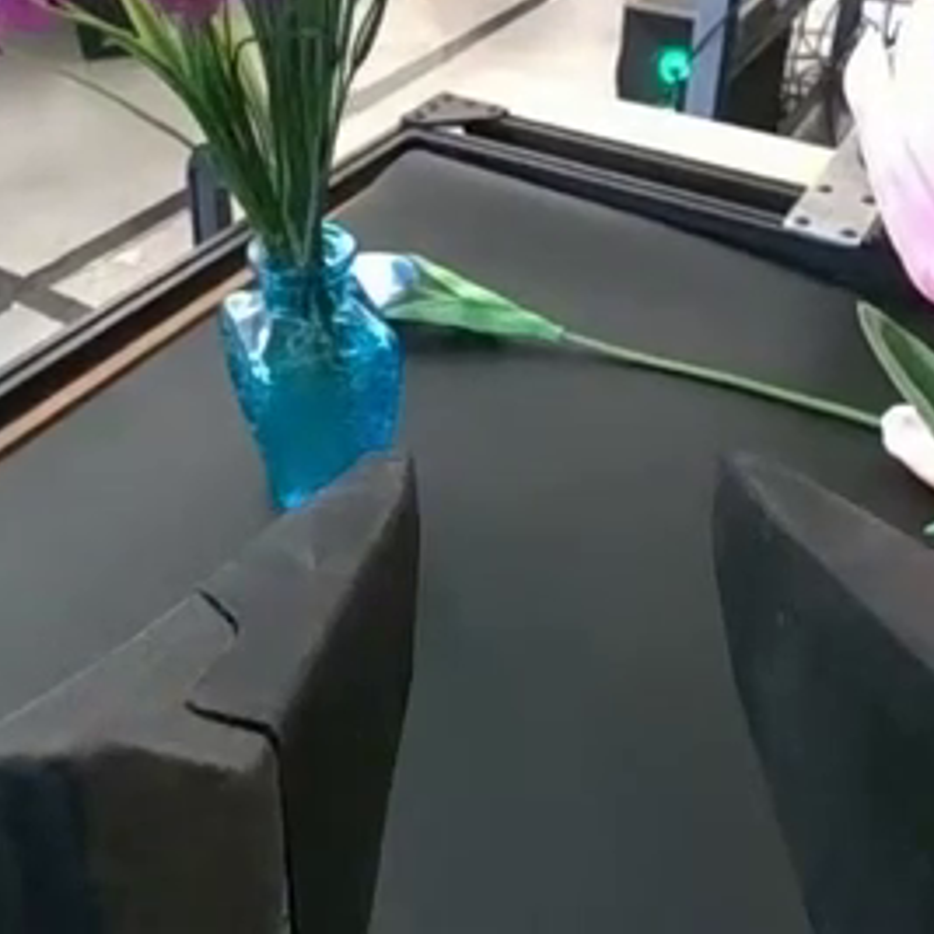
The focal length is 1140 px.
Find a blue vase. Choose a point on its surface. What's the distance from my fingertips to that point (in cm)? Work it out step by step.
Where the fingertips would meet: at (581, 512), depth ≈ 11.0 cm
Blue vase: at (309, 341), depth ≈ 47.7 cm
Ahead = object depth − fingertip depth = 47.7 − 11.0 = 36.7 cm
Right of the fingertips ≈ -8.0 cm
Down from the fingertips ≈ -0.8 cm
Distance = √(ahead² + right² + down²) = √(36.7² + (-8.0)² + (-0.8)²) = 37.6 cm
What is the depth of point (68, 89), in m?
3.233
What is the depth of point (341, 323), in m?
0.482
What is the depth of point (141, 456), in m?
0.562
